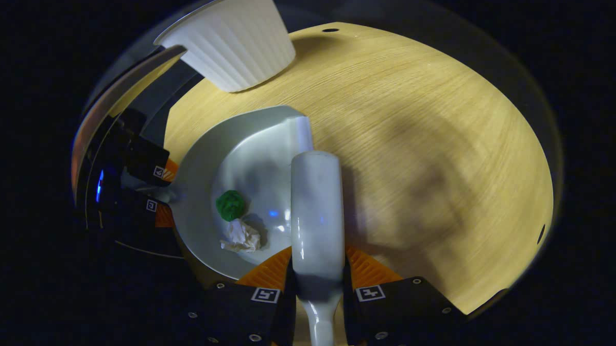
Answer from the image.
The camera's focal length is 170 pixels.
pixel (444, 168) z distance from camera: 11.7cm.
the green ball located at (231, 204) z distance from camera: 17.0cm.
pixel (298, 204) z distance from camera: 10.8cm.
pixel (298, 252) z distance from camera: 9.8cm.
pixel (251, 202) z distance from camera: 17.7cm.
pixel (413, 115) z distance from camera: 13.7cm.
